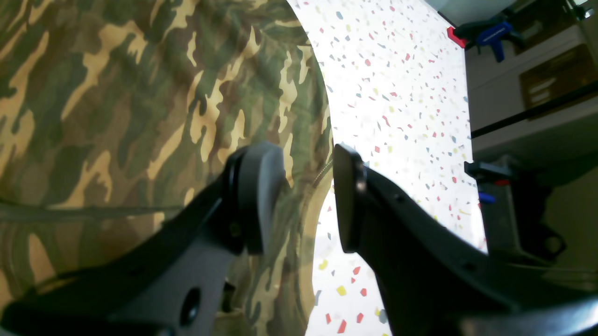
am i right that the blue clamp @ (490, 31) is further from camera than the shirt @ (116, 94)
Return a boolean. True
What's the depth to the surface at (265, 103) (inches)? Around 11.4 inches
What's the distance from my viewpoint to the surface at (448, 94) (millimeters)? Around 502 millimeters
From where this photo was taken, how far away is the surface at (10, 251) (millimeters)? Around 165 millimeters
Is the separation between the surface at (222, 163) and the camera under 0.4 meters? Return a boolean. True
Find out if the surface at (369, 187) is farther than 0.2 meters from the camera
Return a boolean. False
